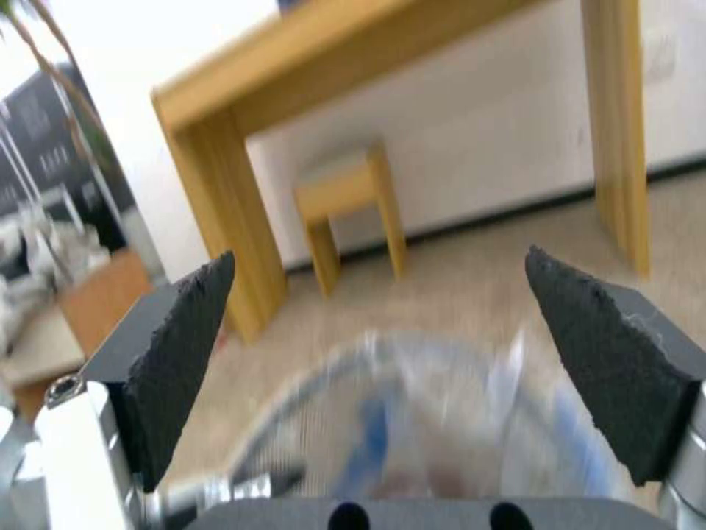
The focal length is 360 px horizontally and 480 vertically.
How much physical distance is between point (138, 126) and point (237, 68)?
108.3 centimetres

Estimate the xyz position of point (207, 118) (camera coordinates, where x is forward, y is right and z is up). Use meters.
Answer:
(1.316, -0.542, 0.405)

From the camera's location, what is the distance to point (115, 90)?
5.958 feet

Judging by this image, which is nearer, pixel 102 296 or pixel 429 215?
pixel 102 296

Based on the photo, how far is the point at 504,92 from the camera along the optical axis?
1322mm

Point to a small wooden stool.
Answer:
[348,207]

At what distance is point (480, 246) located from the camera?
1383 millimetres

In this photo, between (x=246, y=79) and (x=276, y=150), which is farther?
(x=276, y=150)

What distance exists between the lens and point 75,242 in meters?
1.238

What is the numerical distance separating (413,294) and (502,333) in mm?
386

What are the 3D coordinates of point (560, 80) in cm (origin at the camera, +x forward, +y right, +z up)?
(125.3, 72.0, 48.6)

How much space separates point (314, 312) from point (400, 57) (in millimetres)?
813

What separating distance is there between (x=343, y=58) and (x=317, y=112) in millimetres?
274

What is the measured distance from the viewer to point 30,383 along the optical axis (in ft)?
3.726

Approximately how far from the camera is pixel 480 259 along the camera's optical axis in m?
1.309

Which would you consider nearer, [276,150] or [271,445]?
[271,445]

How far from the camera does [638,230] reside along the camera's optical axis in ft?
2.973

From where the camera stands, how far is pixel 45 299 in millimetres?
1074
